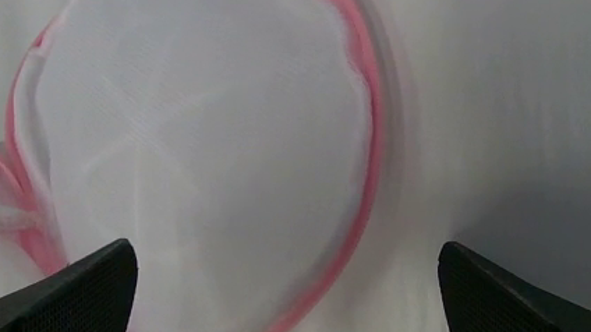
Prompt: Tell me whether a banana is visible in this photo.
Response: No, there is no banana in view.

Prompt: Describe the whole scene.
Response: A pale, sheer-looking fabric item with a curved, coloured edge lies on a light surface. Two dark gripper fingers reach in from the lower corners, and the right side of the view is in greyish shadow.

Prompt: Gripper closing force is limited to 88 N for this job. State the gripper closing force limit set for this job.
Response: The gripper closing force limit is 88 N.

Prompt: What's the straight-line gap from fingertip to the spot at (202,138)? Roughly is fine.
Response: 6 cm

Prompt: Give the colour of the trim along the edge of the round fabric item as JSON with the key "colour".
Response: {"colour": "pink"}

